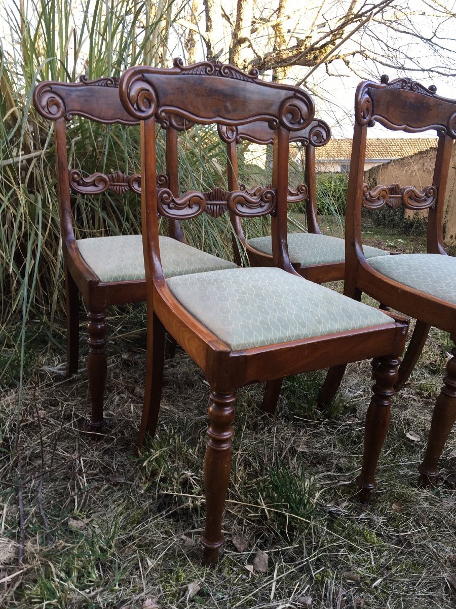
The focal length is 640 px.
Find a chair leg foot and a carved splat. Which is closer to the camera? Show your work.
Chair leg foot: at (217, 471), depth ~ 126.0 cm
Carved splat: at (109, 182), depth ~ 193.1 cm
Comparison: 126.0 < 193.1
Closer: chair leg foot
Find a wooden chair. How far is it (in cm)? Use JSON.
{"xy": [247, 297], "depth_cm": 133.2}
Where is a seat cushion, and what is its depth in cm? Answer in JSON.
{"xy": [268, 307], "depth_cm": 130.6}
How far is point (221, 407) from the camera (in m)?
1.23
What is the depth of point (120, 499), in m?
1.50
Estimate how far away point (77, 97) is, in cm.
185.0
